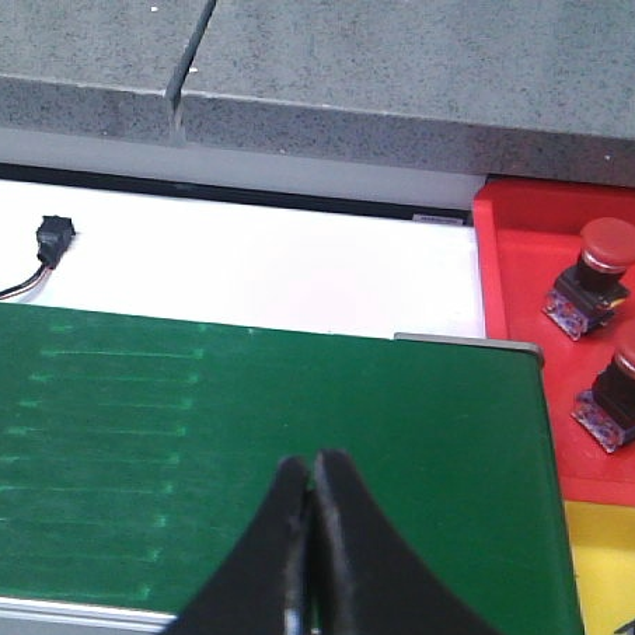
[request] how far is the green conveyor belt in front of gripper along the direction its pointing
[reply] 17.1 centimeters.
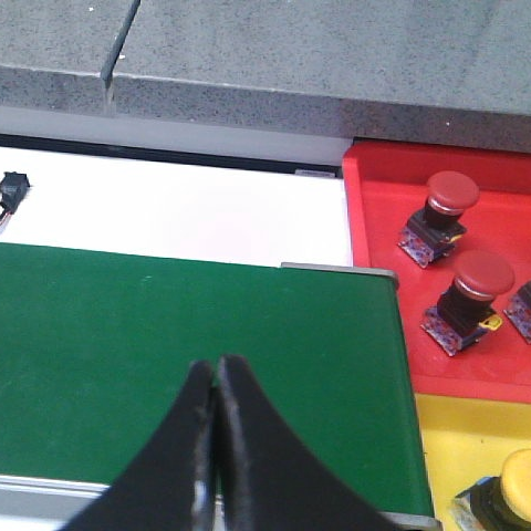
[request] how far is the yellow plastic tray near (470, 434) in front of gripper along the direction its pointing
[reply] 20.1 centimeters.
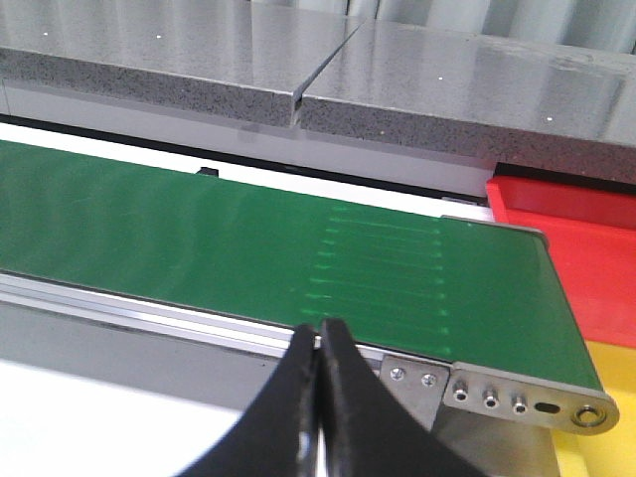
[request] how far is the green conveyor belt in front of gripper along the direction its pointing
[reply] 16.7 centimeters.
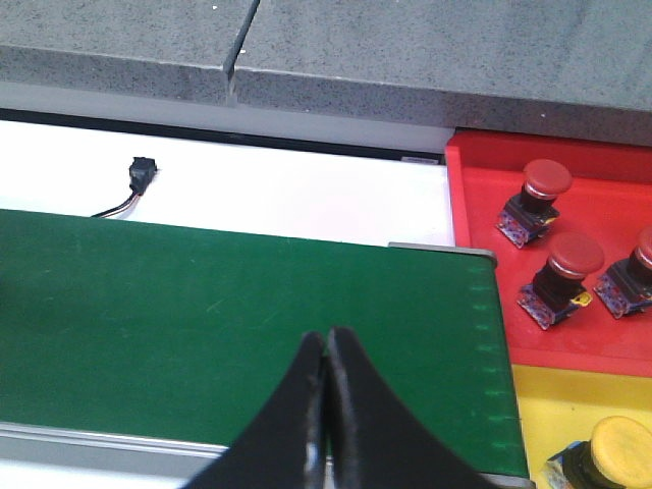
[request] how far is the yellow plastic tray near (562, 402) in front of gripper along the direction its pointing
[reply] 20.1 centimeters.
